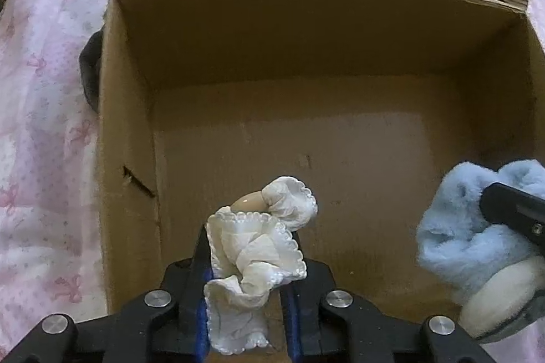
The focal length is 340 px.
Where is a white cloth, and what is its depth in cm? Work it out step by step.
Location: (254, 250)
Endpoints: (211, 264), (305, 267)
Apparent size = √((305 − 211)² + (267 − 264)²) = 94 px
Physical size ≈ 2.5 cm
Distance from the camera = focal length × physical size ÷ apparent size = 340 × 2.5 ÷ 94 = 9.0 cm
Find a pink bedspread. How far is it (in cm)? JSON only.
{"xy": [23, 238], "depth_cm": 20.3}
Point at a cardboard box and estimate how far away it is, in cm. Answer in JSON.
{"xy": [352, 80], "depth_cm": 26.0}
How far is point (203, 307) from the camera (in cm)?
7.7
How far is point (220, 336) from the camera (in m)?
0.078
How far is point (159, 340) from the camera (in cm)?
6.7
